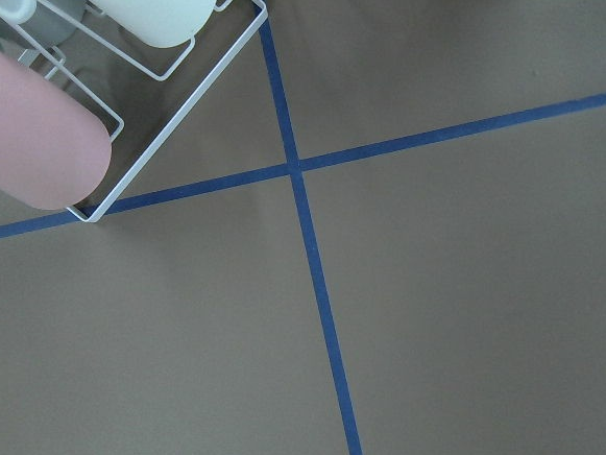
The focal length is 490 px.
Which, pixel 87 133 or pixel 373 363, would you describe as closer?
pixel 87 133

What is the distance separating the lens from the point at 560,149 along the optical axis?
1.266 ft

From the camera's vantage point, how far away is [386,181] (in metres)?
0.391

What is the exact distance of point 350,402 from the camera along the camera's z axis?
0.385 meters

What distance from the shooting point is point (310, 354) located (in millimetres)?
388

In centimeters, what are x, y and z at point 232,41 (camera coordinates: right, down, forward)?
(-5.8, -15.2, 40.0)

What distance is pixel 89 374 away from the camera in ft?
1.298

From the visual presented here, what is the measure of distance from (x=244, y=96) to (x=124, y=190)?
4.91 inches

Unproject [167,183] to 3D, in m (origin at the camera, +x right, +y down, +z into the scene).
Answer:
(-0.111, -0.036, 0.399)

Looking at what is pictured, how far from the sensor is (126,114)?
0.401 m

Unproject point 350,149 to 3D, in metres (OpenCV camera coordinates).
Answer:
(0.039, -0.063, 0.393)

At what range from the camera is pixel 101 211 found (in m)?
0.396

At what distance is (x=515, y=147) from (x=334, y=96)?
0.151m

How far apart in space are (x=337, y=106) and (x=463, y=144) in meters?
0.106

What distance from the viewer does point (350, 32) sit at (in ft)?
1.303

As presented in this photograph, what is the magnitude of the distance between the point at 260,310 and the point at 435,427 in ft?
0.549

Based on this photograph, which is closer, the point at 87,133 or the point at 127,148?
the point at 87,133

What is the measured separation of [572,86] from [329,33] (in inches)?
7.86

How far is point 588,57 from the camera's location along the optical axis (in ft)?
1.272

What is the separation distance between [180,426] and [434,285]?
9.19 inches
